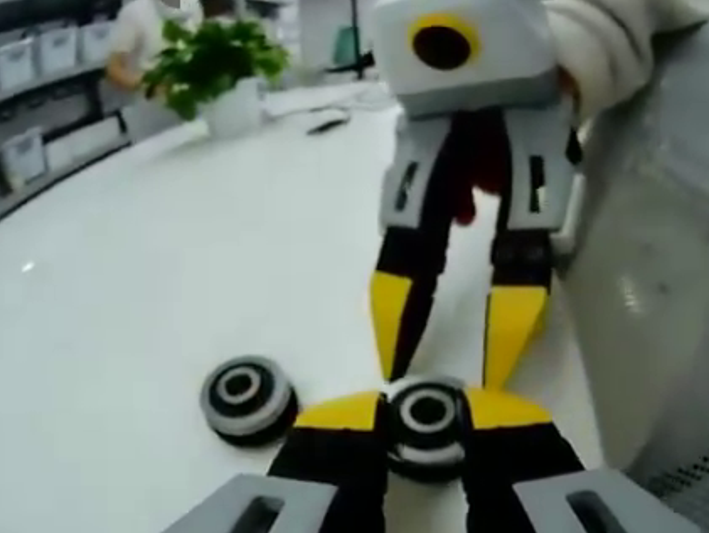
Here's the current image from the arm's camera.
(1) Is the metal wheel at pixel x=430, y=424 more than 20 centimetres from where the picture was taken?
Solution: No
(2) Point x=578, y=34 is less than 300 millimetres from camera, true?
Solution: Yes
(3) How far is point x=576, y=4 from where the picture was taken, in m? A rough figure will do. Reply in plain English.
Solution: From where the picture was taken, point x=576, y=4 is about 0.15 metres away.
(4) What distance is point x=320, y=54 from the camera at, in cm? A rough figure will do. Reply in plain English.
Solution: The camera is separated from point x=320, y=54 by 441 centimetres.
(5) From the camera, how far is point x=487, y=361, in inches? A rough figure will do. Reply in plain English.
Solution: The range from the camera to point x=487, y=361 is 5 inches.
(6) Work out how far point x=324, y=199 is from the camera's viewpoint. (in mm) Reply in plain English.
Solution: From the lens, point x=324, y=199 is about 354 millimetres away.
